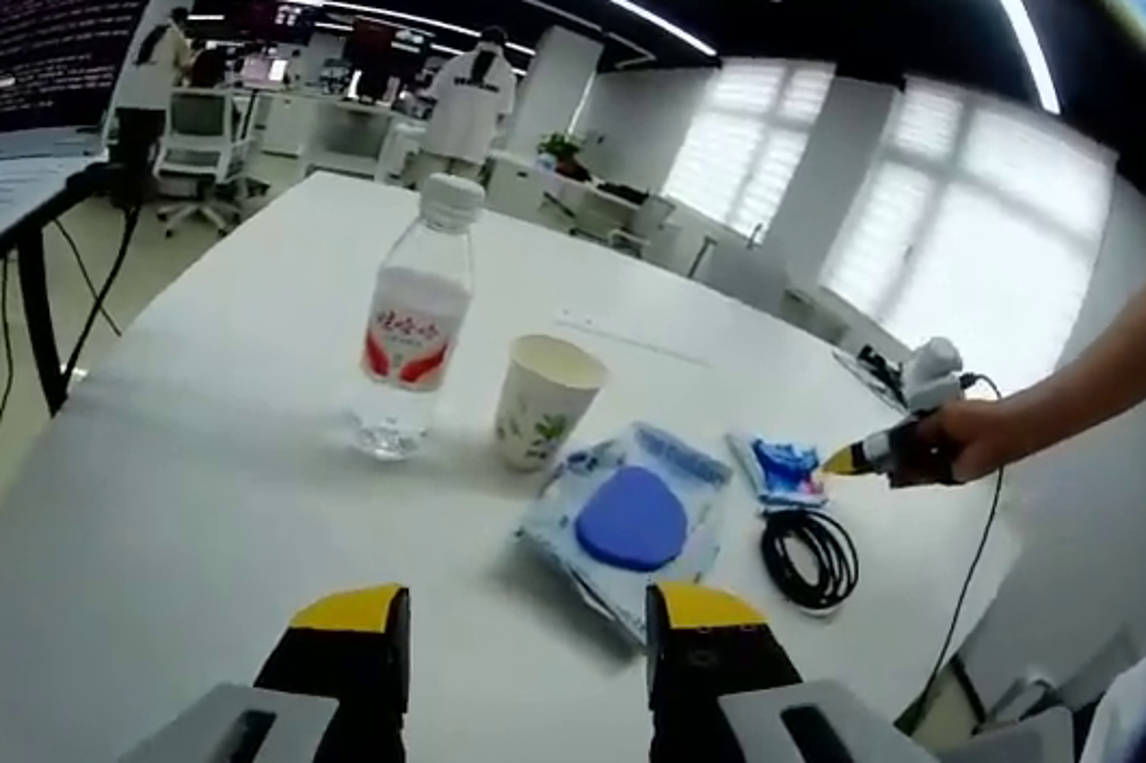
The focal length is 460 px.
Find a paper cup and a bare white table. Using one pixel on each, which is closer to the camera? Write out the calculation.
Paper cup: pixel (543, 403), depth ≈ 29.4 cm
Bare white table: pixel (210, 500), depth ≈ 20.6 cm
Depths: 20.6 < 29.4
Closer: bare white table
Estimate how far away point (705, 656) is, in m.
0.07
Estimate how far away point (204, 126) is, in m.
1.69
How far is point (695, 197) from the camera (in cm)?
402.4
